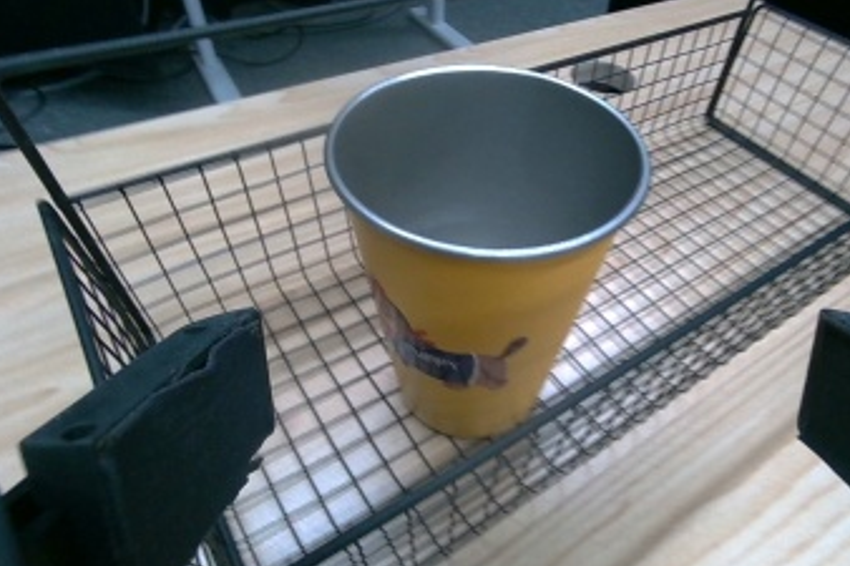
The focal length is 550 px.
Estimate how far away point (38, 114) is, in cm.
139.0
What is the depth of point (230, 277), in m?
0.26
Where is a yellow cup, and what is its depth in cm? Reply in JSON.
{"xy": [481, 295], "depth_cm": 13.0}
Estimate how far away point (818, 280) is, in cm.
27.7
